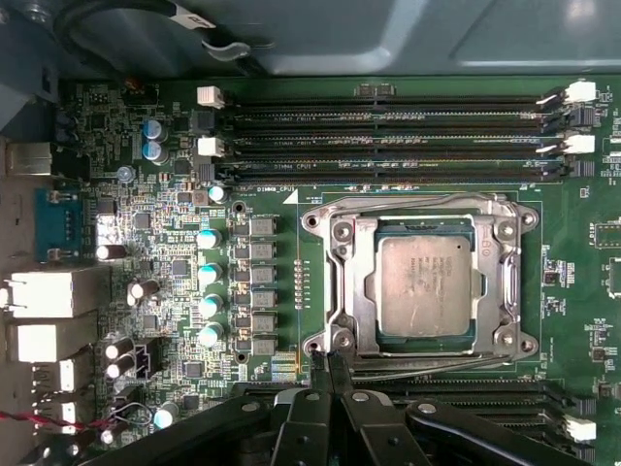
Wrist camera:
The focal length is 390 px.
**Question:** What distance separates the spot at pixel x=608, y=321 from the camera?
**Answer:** 171 mm

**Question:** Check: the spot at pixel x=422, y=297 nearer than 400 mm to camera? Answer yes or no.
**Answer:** Yes

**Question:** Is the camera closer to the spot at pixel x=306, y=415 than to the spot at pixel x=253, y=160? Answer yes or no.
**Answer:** Yes

